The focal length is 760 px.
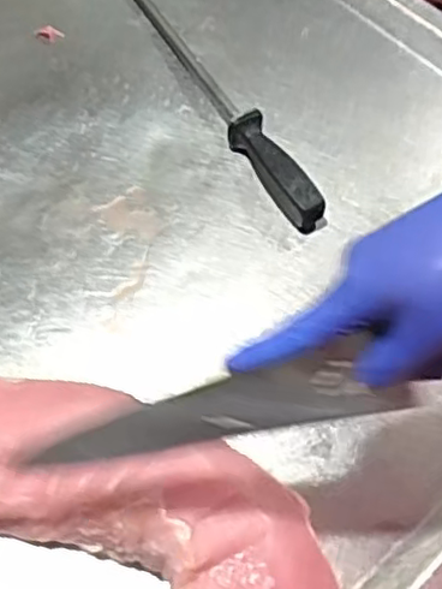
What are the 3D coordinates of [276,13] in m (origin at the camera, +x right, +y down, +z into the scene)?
(0.059, -0.297, 0.799)

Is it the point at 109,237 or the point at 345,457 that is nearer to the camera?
the point at 345,457

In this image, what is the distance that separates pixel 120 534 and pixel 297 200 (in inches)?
12.43

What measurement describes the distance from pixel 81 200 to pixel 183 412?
12.66 inches

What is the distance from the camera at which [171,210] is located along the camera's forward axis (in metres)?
0.680

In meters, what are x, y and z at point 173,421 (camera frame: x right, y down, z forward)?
(-0.026, 0.070, 0.421)

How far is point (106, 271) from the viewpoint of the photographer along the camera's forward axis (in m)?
0.645

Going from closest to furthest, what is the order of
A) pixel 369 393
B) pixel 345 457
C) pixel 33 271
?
1. pixel 369 393
2. pixel 345 457
3. pixel 33 271

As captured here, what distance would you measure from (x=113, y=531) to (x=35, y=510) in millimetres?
54

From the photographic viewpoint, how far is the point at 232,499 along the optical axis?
19.65 inches

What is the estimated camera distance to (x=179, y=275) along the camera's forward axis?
2.104ft

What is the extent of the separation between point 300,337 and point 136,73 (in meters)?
0.459

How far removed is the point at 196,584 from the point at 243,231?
310 mm

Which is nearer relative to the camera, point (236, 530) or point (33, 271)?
point (236, 530)

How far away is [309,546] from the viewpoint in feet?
1.642

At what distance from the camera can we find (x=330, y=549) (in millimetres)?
531

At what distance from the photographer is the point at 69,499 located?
500 millimetres

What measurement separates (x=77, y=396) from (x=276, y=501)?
6.29 inches

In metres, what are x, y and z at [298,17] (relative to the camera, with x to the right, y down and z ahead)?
(0.082, -0.292, 0.797)

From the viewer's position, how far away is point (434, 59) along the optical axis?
0.766 m

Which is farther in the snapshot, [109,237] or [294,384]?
[109,237]

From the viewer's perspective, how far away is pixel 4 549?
0.529 meters

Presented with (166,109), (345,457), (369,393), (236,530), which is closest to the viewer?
(369,393)
